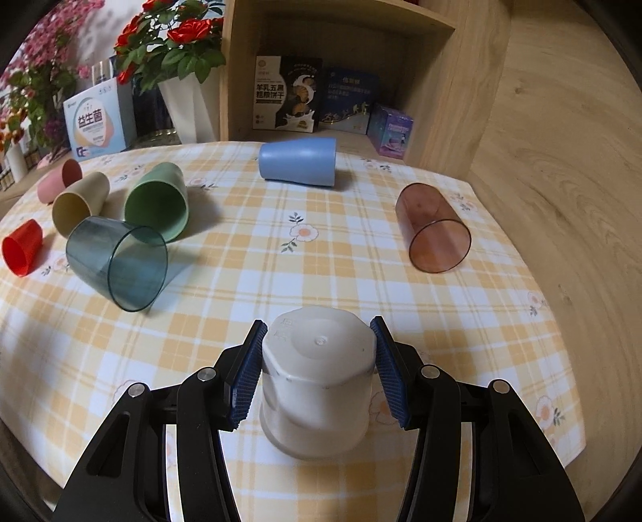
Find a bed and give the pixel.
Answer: Not in the image.
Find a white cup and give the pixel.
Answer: [316, 373]
